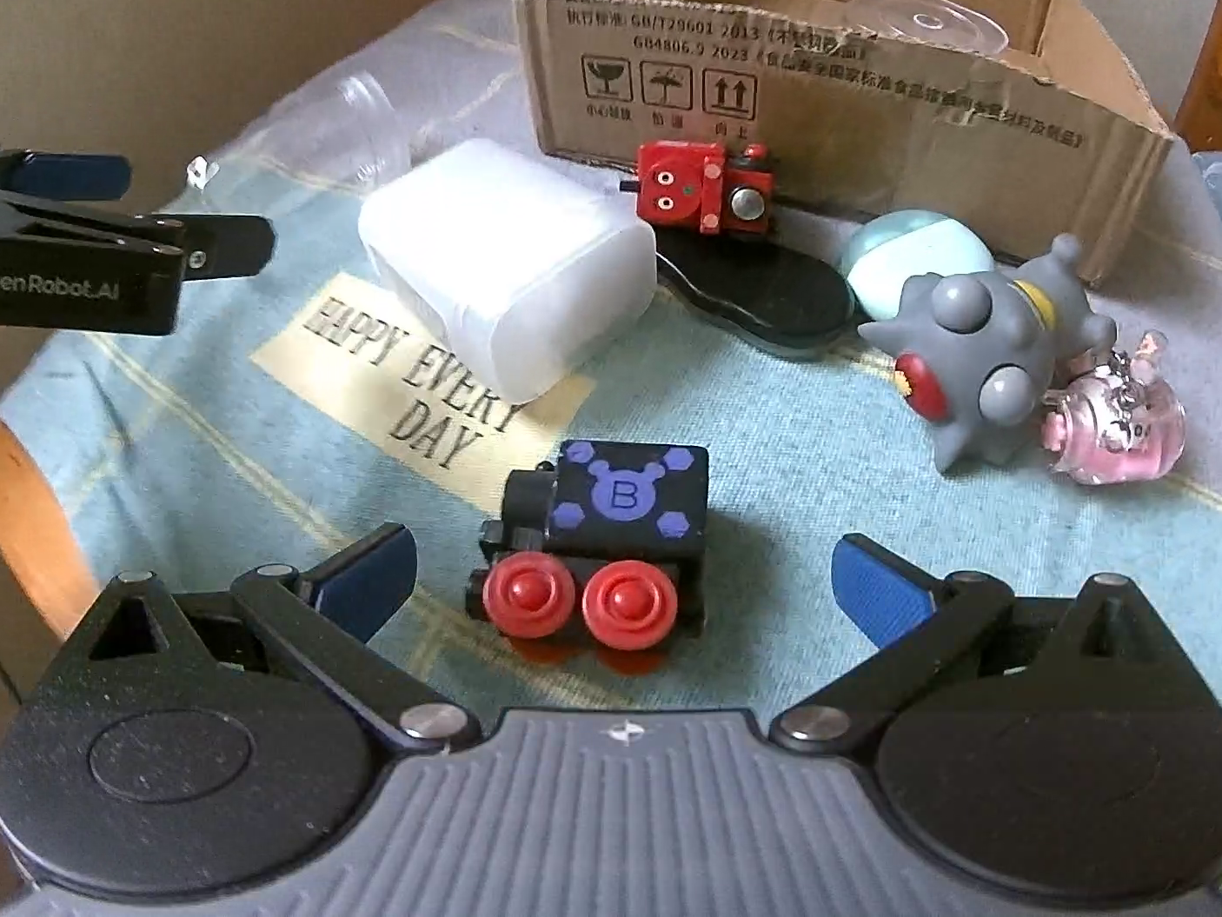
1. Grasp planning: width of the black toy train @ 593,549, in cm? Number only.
4.9
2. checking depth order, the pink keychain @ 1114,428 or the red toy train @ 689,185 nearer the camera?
pink keychain
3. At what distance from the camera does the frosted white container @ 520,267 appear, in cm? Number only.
17.0
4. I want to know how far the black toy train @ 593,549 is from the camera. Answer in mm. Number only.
137
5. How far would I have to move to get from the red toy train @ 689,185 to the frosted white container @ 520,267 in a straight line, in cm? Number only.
6.5
